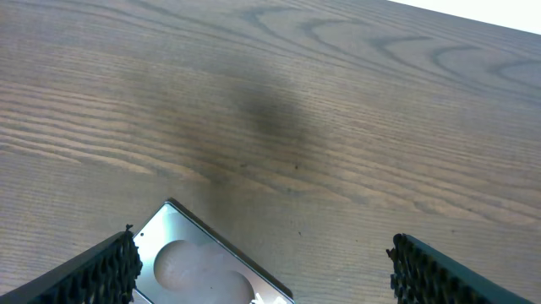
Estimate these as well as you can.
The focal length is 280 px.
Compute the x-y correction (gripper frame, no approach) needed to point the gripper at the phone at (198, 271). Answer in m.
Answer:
left by 0.07 m / down by 0.14 m
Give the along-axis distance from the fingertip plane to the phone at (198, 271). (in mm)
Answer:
about 112 mm
